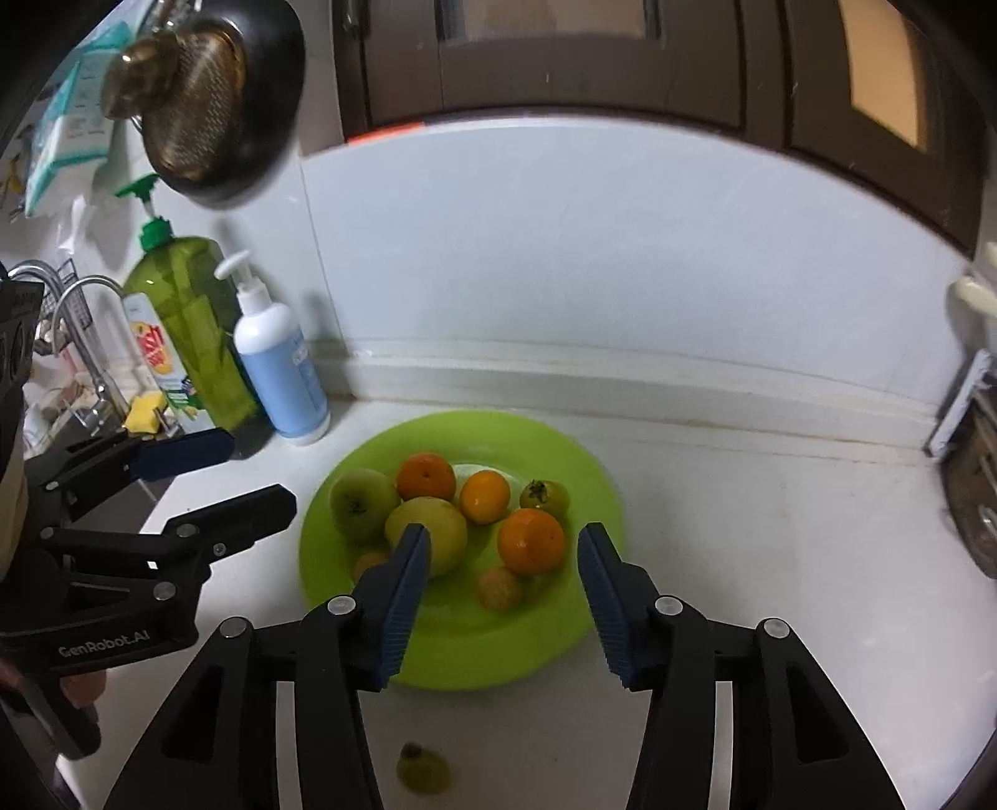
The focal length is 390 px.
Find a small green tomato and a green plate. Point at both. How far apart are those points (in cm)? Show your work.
Small green tomato: pixel (544, 496), depth: about 24.0 cm
Green plate: pixel (574, 462), depth: about 27.7 cm
Offset in the image plane: about 3.2 cm
Depth offset = 27.7 - 24.0 = 3.7 cm
Distance = sqrt(offset in the image plane^2 + depth offset^2) = sqrt(3.2^2 + 3.7^2) = 4.9 cm
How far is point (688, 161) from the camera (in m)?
0.19
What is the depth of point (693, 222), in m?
0.22
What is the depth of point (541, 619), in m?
0.20
